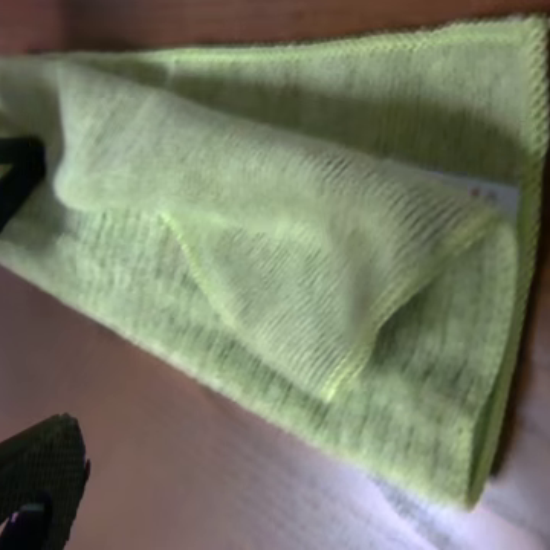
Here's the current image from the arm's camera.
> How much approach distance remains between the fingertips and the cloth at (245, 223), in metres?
0.077 metres
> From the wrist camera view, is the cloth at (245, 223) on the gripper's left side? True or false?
True
